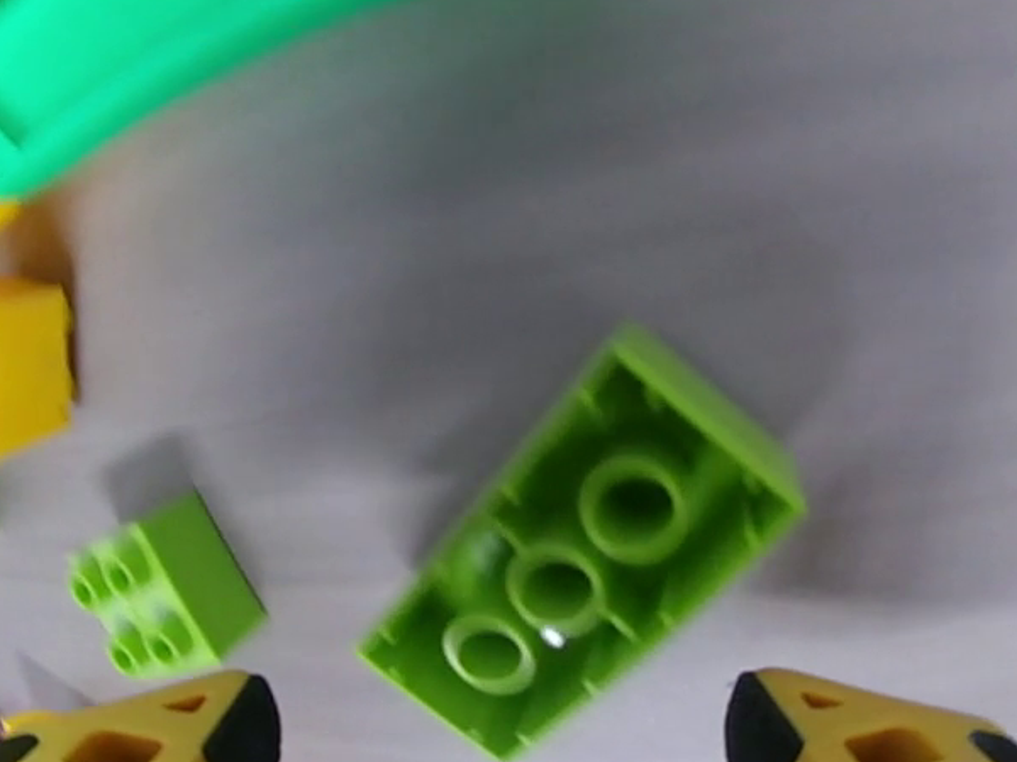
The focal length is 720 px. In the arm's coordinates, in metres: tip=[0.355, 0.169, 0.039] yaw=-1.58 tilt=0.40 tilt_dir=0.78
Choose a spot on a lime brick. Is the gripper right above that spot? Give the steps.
Lime brick: at (587, 569)
Going straight down, the gripper lands at: (544, 684)
Error right in the image ≈ 0.005 m
Error up in the image ≈ 0.021 m
Image right, in the arm's axes = (cos(yaw), sin(yaw)) = (cos(-1.58), sin(-1.58)) = (-0.009, -1.000)
Image up, in the arm's axes = (-sin(yaw), cos(yaw)) = (1.000, -0.009)
Move = error right × image right + error up × image up = 0.005 × (-0.009, -1.000) + 0.021 × (1.000, -0.009) = (0.021, -0.005) m
New position = tip + move = (0.355, 0.169) + (0.021, -0.005) = (0.376, 0.164) m
Length of the move = √(0.021² + (-0.005)²) = 0.022 m
Lined up (within 0.02 m)? 0.022 ≥ 0.02, so no
